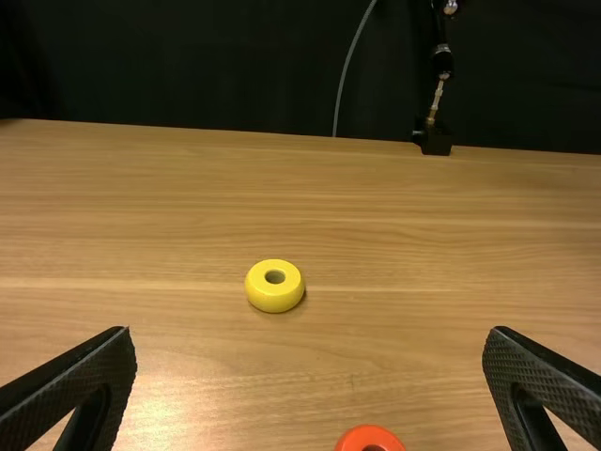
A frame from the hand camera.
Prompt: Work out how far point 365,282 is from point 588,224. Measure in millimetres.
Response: approximately 327 mm

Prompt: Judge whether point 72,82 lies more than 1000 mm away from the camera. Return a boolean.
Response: false

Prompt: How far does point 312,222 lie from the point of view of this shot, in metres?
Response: approximately 0.401 m

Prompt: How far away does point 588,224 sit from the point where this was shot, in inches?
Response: approximately 17.8 in

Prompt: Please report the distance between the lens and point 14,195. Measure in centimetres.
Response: approximately 39.0 cm

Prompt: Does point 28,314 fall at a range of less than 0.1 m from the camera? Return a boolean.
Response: false

